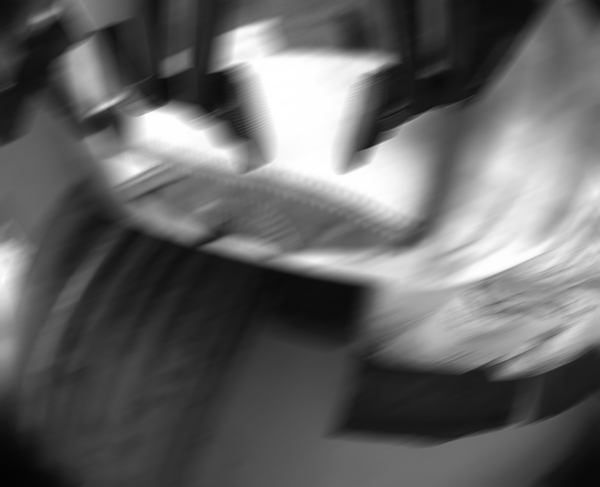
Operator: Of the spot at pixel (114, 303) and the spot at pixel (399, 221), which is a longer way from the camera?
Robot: the spot at pixel (114, 303)
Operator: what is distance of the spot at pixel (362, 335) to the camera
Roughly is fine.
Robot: 1149 millimeters
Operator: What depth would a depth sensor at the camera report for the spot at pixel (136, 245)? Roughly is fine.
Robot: 514 millimeters
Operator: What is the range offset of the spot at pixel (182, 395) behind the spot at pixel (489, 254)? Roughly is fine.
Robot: 564 millimeters
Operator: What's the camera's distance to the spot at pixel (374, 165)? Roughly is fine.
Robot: 156 millimeters
